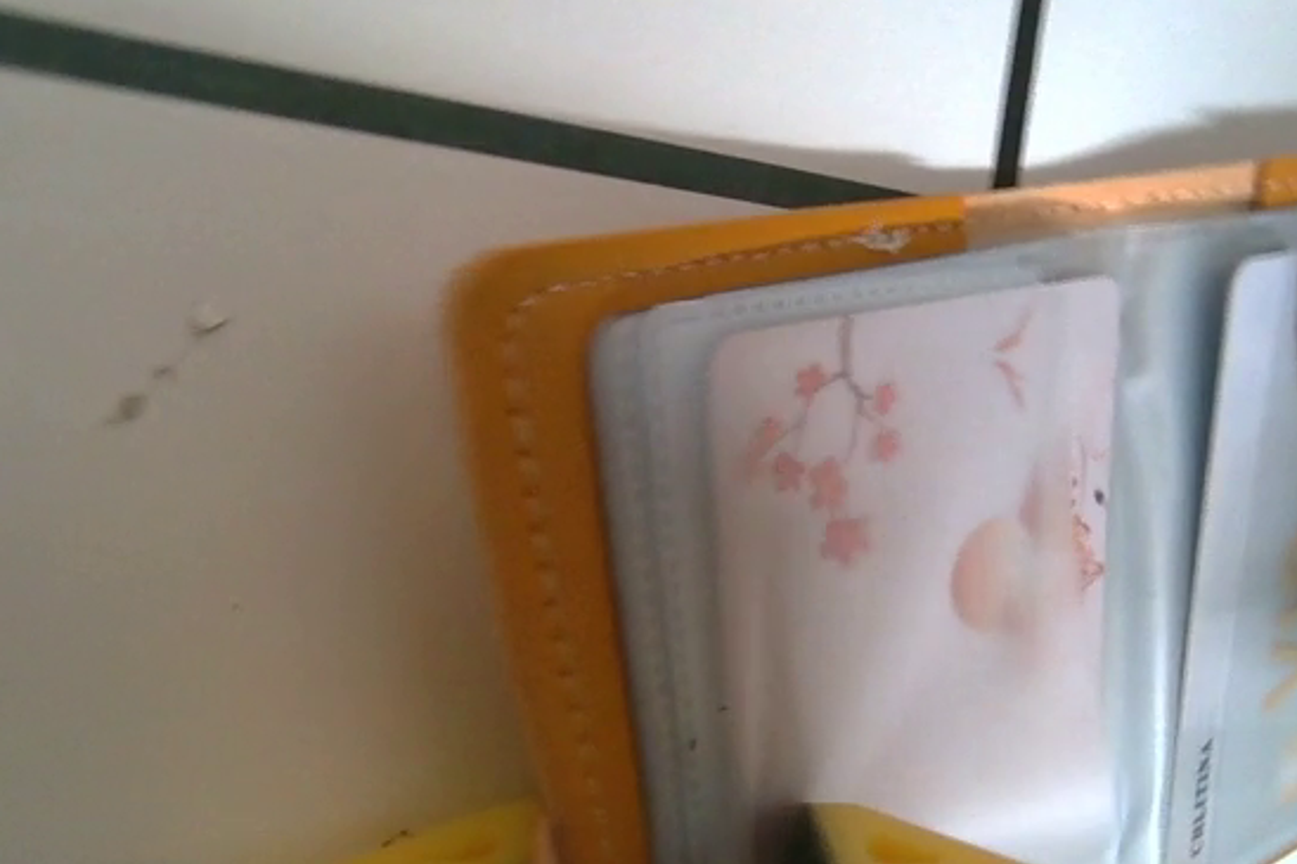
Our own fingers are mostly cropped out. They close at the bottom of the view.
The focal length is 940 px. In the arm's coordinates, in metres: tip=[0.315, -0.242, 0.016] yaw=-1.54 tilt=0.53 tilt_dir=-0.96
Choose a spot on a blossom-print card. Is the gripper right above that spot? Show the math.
Blossom-print card: pixel (910, 547)
Where the gripper would land: (684, 845)
Error right in the image ≈ 0.021 m
Error up in the image ≈ 0.030 m
Image right, in the arm's axes = (cos(yaw), sin(yaw)) = (cos(-1.54), sin(-1.54)) = (0.031, -1.000)
Image up, in the arm's axes = (-sin(yaw), cos(yaw)) = (1.000, 0.031)
Move = error right × image right + error up × image up = 0.021 × (0.031, -1.000) + 0.030 × (1.000, 0.031) = (0.031, -0.020) m
Goal = tip + move = (0.315, -0.242) + (0.031, -0.020) = (0.346, -0.262) m
Distance to move = √(0.031² + (-0.020)²) = 0.037 m
Lined up (within 0.02 m)? 0.037 ≥ 0.02, so no
